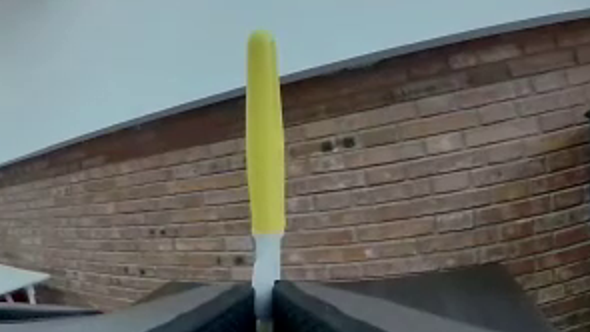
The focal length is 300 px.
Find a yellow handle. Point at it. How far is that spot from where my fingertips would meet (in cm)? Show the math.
Where the fingertips would meet: pixel (254, 274), depth ≈ 10.7 cm
Yellow handle: pixel (265, 137), depth ≈ 11.7 cm
Ahead = object depth - fingertip depth = 11.7 - 10.7 = 1.0 cm
Right of the fingertips ≈ 0.4 cm
Down from the fingertips ≈ -5.1 cm
Total distance = √(ahead² + right² + down²) = √(1.0² + 0.4² + (-5.1)²) = 5.2 cm
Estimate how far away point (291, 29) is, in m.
0.854
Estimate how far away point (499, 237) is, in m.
0.752
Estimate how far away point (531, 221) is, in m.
0.720
